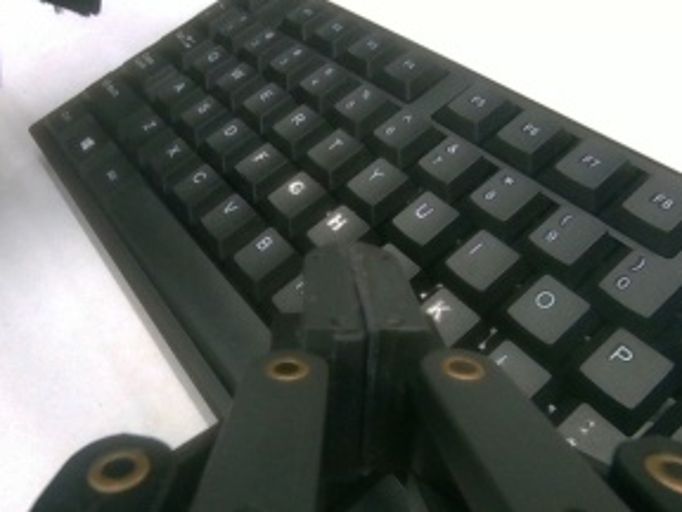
Between the spot at pixel (x=664, y=207) and the spot at pixel (x=368, y=487), the object deeper in the scene is the spot at pixel (x=664, y=207).
Looking through the camera, the spot at pixel (x=455, y=155) is about 14.8 cm away.
Relative to the camera, the spot at pixel (x=543, y=423) sits at a depth of 5.9 cm.
Measured from the camera, the closer of the spot at pixel (x=20, y=366) and the spot at pixel (x=638, y=5) is the spot at pixel (x=20, y=366).
As the crow flies, the spot at pixel (x=368, y=487) to the spot at pixel (x=455, y=155) is 9.2 cm.
